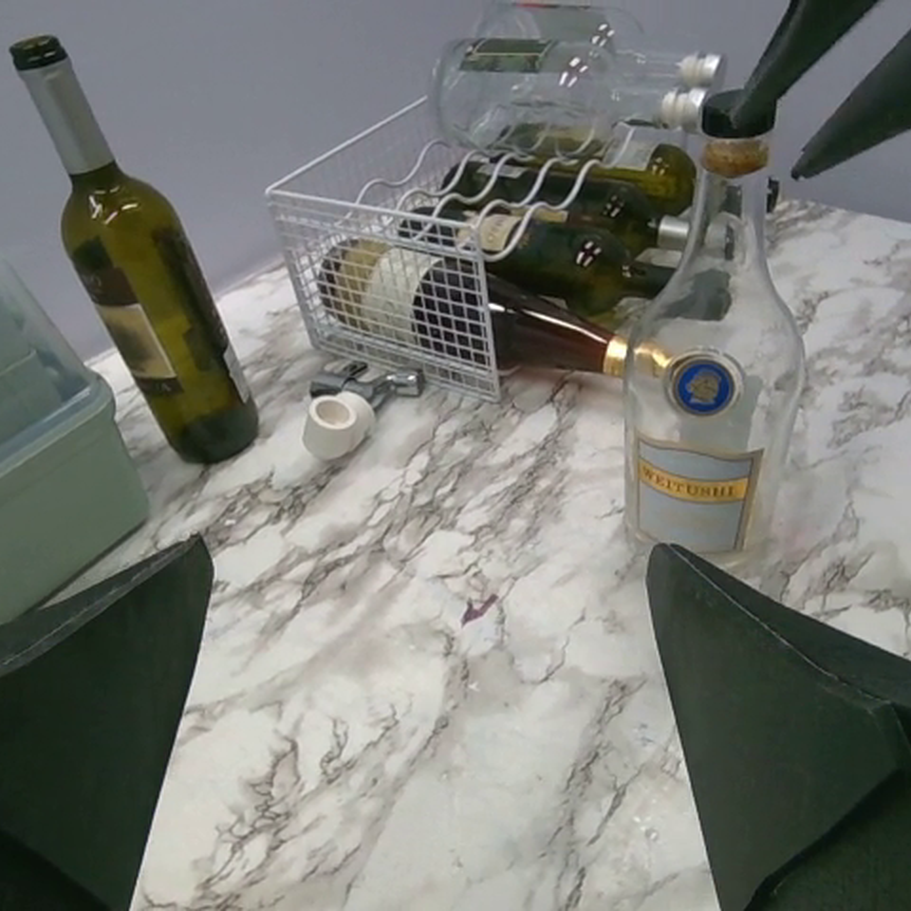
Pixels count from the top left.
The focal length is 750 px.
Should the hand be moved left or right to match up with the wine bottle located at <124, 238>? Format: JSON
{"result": "left"}
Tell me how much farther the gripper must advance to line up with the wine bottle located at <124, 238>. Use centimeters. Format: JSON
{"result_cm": 32.4}
